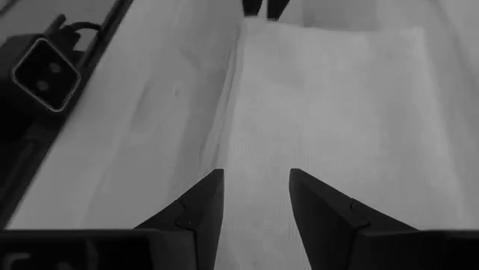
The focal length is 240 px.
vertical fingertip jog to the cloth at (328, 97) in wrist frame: Up by 0.7 in.
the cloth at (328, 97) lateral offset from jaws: Right by 2.3 in.
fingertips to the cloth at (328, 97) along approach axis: 3.5 in.
